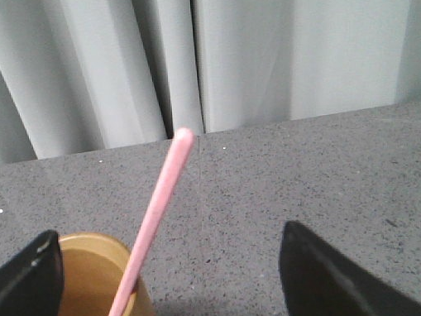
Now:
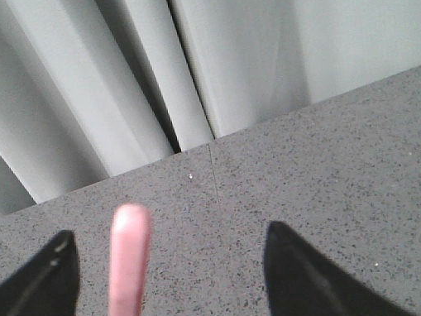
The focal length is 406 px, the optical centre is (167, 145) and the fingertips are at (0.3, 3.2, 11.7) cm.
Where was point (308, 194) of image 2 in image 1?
[273, 189]
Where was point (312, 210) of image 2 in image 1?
[273, 201]
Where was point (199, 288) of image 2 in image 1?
[173, 244]
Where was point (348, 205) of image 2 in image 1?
[302, 202]
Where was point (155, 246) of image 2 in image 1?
[141, 208]
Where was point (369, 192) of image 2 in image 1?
[320, 195]
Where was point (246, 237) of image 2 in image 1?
[218, 213]
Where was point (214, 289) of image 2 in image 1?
[185, 246]
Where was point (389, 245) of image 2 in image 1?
[326, 235]
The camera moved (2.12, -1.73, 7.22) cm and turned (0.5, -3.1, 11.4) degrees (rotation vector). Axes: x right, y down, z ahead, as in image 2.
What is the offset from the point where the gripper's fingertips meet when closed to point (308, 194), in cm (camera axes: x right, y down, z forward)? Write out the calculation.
Match in image 1: (273, 189)
Lens distortion: small
Without the rotation = (273, 189) rotated by (-0.5, 3.1, -11.4) degrees = (304, 169)
Shift in y = 169 − 194 = -25 px
Pixels from centre = 169 − 145 = 24 px
Depth = (focal length × move down − pixels from centre × move ahead) / shift = (406 × (-1.73) − 24 × 7.22) / (-25) = (-702.38 − 173.28) / (-25) = -875.66 / (-25) = 35.0 cm
Right of the camera = (x − centre x) × depth / focal length = (308 − 167) × 35.0 / 406 = 12.2 cm
Down from the camera = (y − centre y) × depth / focal length = (194 − 145) × 35.0 / 406 = 4.2 cm
From the fingertips = (right, down, depth) − fingertips = (12.2, 4.2, 35.0) − (0.3, 3.2, 11.7) = (11.9, 1.0, 23.3) cm
Is that point where the fingertips would close? no
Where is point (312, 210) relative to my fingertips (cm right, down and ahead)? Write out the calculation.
Match in image 1: (273, 201)
Lens distortion: small
Without the rotation = (273, 201) rotated by (-0.5, 3.1, -11.4) degrees = (306, 181)
Shift in y = 181 − 210 = -29 px
Pixels from centre = 181 − 145 = 36 px
Depth = (focal length × move down − pixels from centre × move ahead) / shift = (406 × (-1.73) − 36 × 7.22) / (-29) = (-702.38 − 259.92) / (-29) = -962.3 / (-29) = 33.2 cm
Right of the camera ≈ 11.7 cm
Down from the camera ≈ 5.3 cm
From the fingertips = (right, down, depth) − fingertips = (11.7, 5.3, 33.2) − (0.3, 3.2, 11.7) = (11.4, 2.1, 21.5) cm
Is that point where the fingertips would close? no
